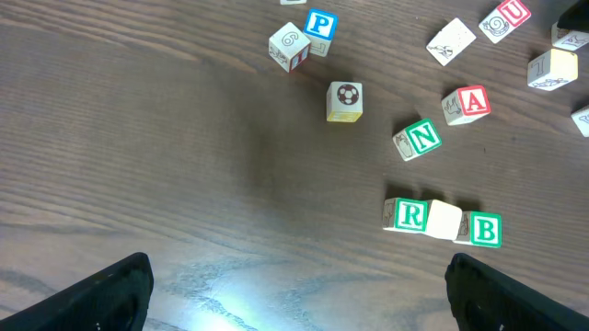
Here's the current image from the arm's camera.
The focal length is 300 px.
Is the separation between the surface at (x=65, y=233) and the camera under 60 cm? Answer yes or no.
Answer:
yes
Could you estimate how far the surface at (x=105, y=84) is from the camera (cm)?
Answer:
29.7 cm
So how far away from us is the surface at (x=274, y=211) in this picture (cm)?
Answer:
28.8 cm
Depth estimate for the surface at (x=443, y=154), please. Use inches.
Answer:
12.3 in
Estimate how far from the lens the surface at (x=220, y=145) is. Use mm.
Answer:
295 mm
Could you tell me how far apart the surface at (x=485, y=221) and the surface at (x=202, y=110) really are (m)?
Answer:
0.291 m
